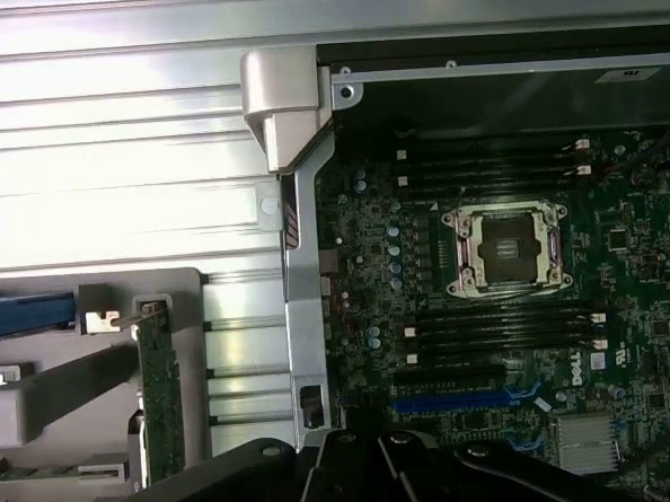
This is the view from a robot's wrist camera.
> What depth would a depth sensor at the camera report for the bare processor socket at <504, 252>?
[A] 74.2 centimeters [B] 35.4 centimeters
[B] 35.4 centimeters
> Checking: how far is the point at <614, 108> from my camera right now?
[A] 16.4 centimeters [B] 60.7 centimeters [C] 8.5 centimeters [D] 31.5 centimeters
[D] 31.5 centimeters
> Give me the direct distance from the bare processor socket at <504, 252> to the point at <614, 108>.
[A] 12.7 centimeters [B] 31.5 centimeters [C] 49.7 centimeters [D] 20.0 centimeters
[A] 12.7 centimeters
> Estimate depth: the motherboard at <629, 273>.
[A] 57.8 centimeters [B] 35.7 centimeters
[B] 35.7 centimeters
> The point at <97, 360> — depth?
[A] 31.9 centimeters [B] 65.7 centimeters [C] 15.5 centimeters [D] 135.5 centimeters
[A] 31.9 centimeters
> Let me know the depth of the point at <602, 81>.
[A] 12.3 centimeters [B] 5.8 centimeters [C] 26.0 centimeters
[C] 26.0 centimeters
